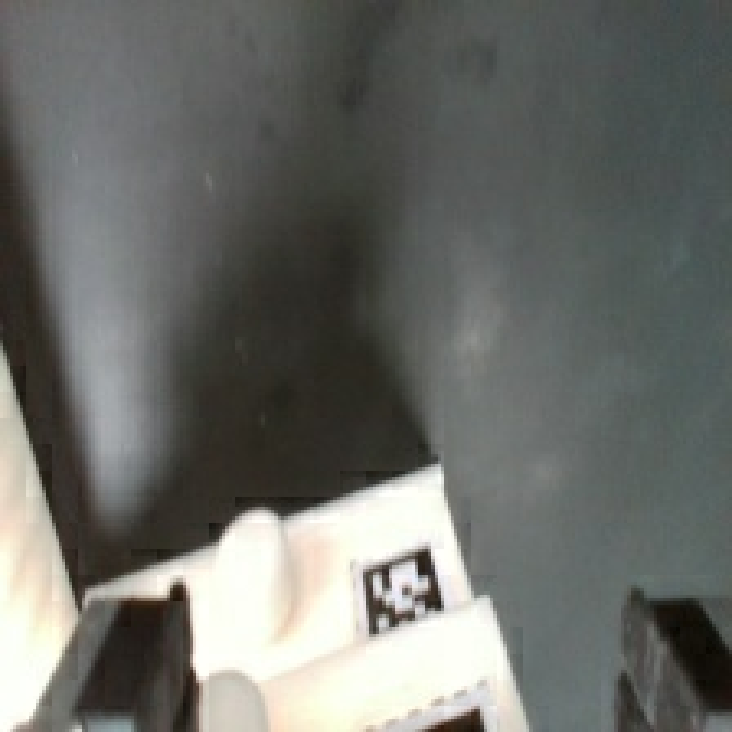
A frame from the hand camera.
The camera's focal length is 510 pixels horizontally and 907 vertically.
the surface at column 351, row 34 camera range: 13.1 centimetres.
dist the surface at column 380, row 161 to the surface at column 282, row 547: 6.4 centimetres.
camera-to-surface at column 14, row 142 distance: 12.6 centimetres.
